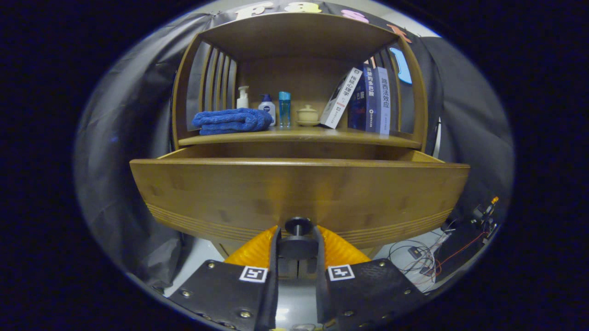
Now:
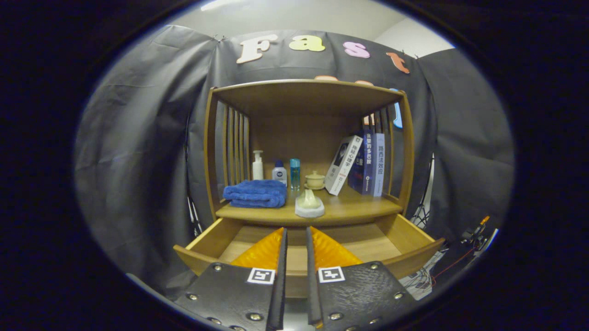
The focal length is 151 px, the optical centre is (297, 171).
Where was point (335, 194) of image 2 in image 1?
[332, 126]
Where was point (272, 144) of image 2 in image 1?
[261, 84]
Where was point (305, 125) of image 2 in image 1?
[298, 64]
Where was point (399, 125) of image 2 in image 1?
[406, 79]
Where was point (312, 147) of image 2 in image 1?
[306, 85]
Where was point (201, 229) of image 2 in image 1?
hidden
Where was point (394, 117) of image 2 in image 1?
[397, 70]
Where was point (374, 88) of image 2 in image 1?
[366, 22]
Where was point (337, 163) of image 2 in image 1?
[334, 97]
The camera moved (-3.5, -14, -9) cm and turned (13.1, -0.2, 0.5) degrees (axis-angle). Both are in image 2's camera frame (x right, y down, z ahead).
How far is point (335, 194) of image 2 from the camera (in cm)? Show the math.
Same point in image 1: (332, 126)
Lens distortion: too large to triangulate
Depth ~ 52.2 cm
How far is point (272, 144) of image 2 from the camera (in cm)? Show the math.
Same point in image 1: (261, 84)
Lens distortion: too large to triangulate
Depth ~ 66.9 cm
